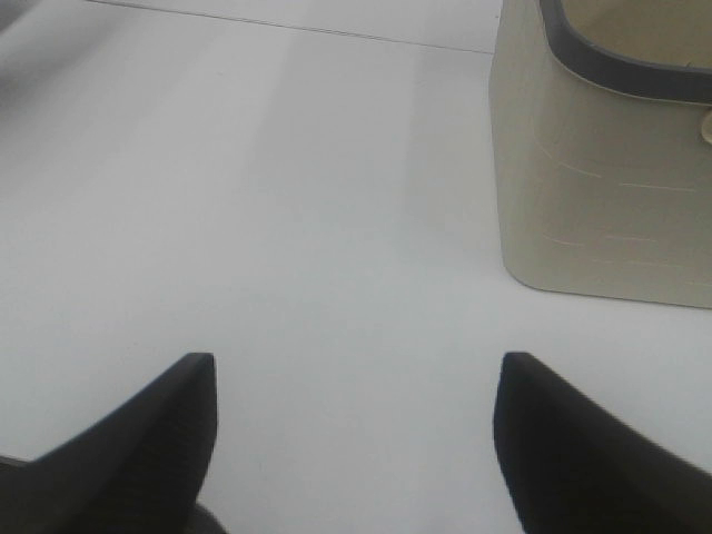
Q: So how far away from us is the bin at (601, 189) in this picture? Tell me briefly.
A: The depth is 35.2cm.
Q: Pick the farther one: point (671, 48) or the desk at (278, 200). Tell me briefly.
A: Point (671, 48) is further away.
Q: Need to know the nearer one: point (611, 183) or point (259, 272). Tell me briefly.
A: That's point (611, 183).
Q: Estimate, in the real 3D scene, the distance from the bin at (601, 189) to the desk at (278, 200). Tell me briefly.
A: ~26.6cm
